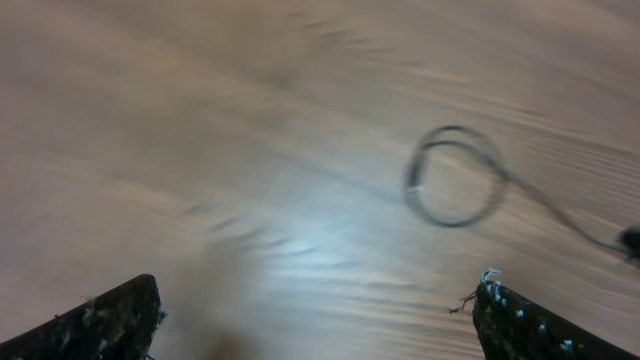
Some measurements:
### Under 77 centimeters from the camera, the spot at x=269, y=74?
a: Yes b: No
a

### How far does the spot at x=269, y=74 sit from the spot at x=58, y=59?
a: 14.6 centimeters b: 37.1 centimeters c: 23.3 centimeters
c

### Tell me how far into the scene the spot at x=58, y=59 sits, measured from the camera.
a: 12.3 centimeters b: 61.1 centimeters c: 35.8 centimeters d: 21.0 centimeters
c

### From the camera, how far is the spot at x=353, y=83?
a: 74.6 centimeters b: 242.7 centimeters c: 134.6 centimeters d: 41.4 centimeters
d

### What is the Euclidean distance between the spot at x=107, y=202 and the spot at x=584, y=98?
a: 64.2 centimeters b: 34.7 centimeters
a

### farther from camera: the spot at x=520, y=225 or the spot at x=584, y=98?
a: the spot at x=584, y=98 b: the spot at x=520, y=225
a

